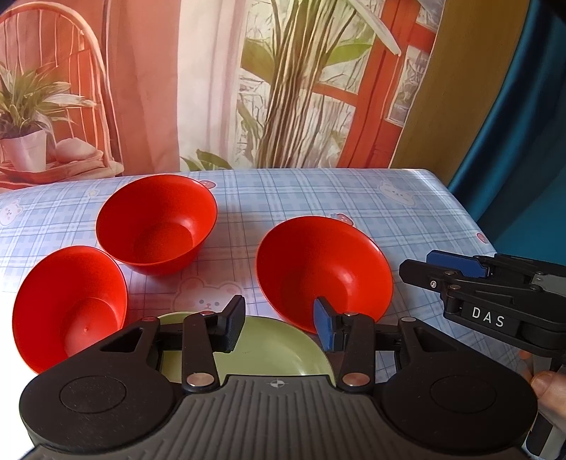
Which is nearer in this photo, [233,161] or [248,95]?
[248,95]

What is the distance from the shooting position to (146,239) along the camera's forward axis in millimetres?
241

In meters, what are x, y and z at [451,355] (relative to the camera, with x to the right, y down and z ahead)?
(0.053, 0.036, 0.062)

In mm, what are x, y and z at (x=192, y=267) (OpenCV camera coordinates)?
(-78, 28, 234)

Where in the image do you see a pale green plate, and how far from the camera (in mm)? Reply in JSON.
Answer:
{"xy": [279, 354], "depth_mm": 170}

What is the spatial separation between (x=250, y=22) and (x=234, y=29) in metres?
0.023

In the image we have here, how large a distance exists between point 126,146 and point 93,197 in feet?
0.444

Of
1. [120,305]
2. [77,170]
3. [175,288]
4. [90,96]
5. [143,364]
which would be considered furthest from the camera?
[77,170]

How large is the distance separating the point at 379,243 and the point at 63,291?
1.069 feet

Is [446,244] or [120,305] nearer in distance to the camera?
[120,305]

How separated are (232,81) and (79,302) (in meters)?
0.329

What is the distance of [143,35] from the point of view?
0.235 meters

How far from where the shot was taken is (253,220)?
287 millimetres

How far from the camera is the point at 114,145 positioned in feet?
1.177

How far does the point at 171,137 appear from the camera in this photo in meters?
0.375

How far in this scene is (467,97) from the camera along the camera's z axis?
35.8cm

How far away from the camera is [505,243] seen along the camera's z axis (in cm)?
34.0

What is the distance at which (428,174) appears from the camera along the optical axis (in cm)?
44.3
